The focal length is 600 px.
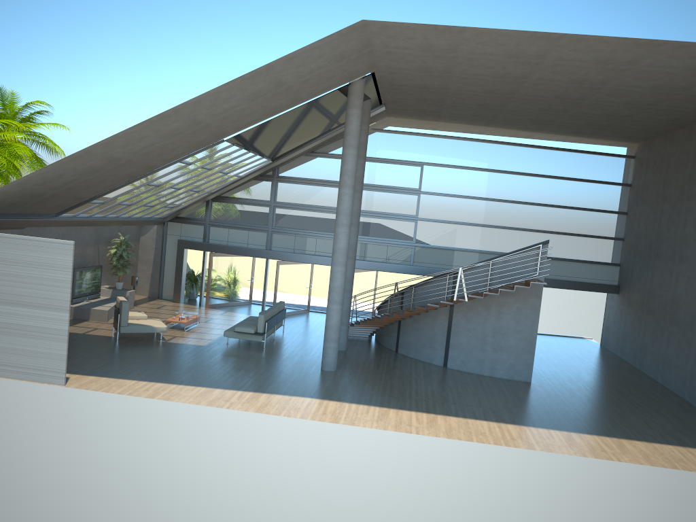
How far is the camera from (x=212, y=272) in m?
21.2

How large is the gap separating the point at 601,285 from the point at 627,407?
24.7 feet

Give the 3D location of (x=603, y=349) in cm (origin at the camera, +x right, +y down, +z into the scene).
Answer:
(891, 307, 2103)

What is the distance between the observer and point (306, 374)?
45.7ft

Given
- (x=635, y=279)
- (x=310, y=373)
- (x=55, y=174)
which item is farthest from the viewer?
(x=635, y=279)

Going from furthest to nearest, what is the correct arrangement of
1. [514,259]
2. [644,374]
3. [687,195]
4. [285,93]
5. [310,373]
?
[644,374]
[687,195]
[514,259]
[310,373]
[285,93]

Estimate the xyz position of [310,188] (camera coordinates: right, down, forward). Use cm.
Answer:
(-127, -248, 2064)

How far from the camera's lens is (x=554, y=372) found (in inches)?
656

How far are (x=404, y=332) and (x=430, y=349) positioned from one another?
3.37 feet

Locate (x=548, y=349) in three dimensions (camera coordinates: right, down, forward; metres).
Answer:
(6.65, 2.92, 20.02)

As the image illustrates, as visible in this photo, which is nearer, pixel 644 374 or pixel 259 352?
pixel 259 352

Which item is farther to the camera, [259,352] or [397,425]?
[259,352]

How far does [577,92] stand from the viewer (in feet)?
46.2

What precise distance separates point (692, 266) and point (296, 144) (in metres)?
11.4

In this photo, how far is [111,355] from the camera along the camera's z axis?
45.5 ft

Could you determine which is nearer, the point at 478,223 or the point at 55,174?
the point at 55,174

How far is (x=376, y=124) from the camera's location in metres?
20.5

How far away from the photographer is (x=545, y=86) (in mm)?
13788

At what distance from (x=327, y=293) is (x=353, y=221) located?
12.3m

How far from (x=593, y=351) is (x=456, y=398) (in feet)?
30.8

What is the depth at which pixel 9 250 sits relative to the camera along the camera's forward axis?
11.4 m

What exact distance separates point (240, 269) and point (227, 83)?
12.2m

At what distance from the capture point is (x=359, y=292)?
2094cm
